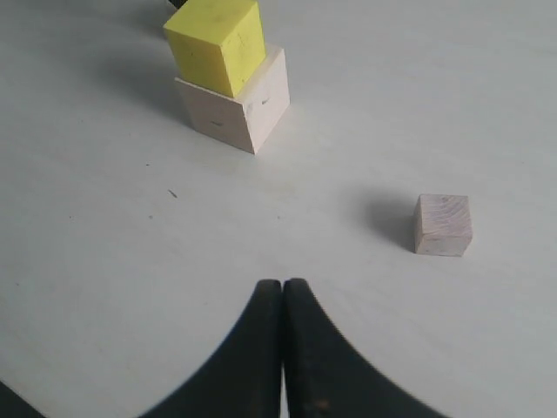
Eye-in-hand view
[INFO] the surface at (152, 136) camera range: 0.493 m
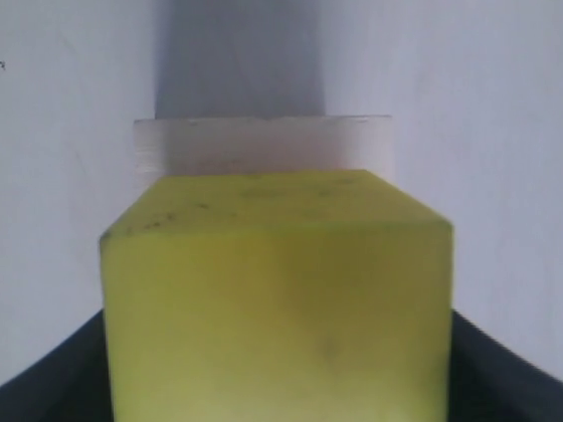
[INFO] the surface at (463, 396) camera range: 0.084 m
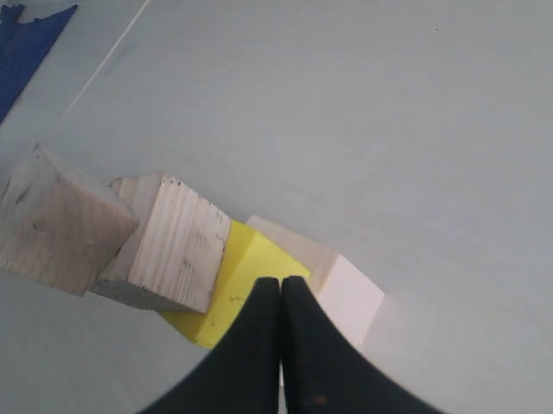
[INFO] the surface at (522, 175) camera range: 0.294 m
